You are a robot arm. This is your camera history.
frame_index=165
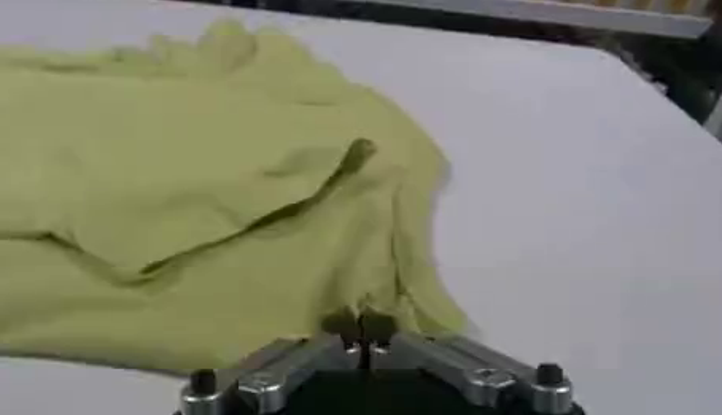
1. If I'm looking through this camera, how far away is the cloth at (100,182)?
~288 millimeters
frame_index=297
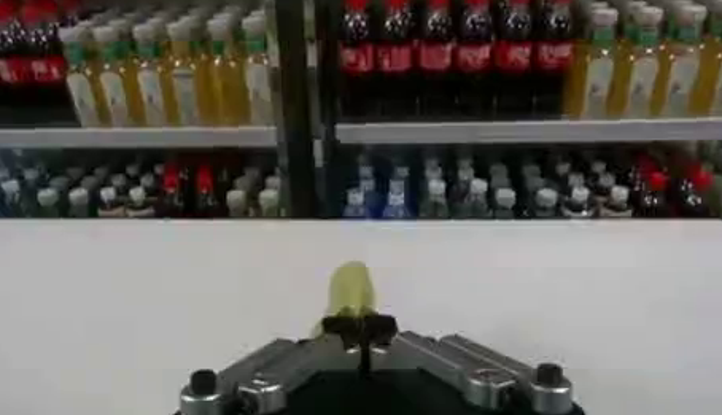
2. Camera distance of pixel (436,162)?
~1176 millimeters
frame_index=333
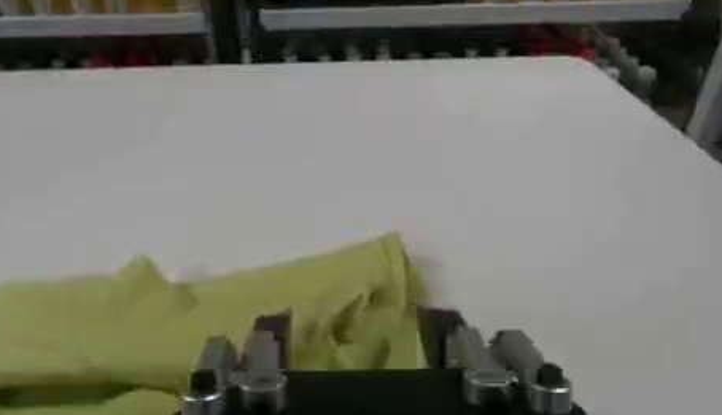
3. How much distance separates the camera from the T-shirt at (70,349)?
~255 millimeters
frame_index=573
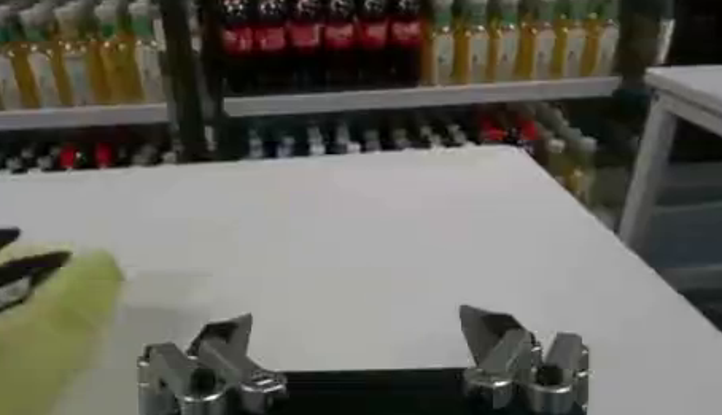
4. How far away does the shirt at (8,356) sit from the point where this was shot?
~332 millimeters
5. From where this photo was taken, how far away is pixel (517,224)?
~523 millimeters
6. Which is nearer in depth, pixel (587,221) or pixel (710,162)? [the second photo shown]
Pixel (587,221)
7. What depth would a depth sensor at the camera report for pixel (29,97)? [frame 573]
~1094 millimeters
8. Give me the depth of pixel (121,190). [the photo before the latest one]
~394 millimeters
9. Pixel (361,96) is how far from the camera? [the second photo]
~1023 millimeters
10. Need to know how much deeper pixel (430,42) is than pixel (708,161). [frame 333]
~878 millimeters
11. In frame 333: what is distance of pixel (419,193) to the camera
~396 millimeters
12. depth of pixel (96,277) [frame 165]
~230 millimeters
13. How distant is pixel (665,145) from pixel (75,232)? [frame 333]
~475 millimeters
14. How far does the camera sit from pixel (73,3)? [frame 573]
~1075 millimeters
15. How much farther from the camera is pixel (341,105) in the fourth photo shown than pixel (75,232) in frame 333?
798 millimeters
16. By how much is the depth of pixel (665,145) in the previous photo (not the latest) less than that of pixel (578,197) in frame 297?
578 millimeters
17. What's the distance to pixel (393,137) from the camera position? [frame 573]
~1334 millimeters
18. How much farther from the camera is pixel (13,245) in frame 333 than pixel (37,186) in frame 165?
59 millimeters
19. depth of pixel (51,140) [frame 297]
~1052 millimeters
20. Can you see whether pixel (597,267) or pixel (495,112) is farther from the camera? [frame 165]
Pixel (495,112)
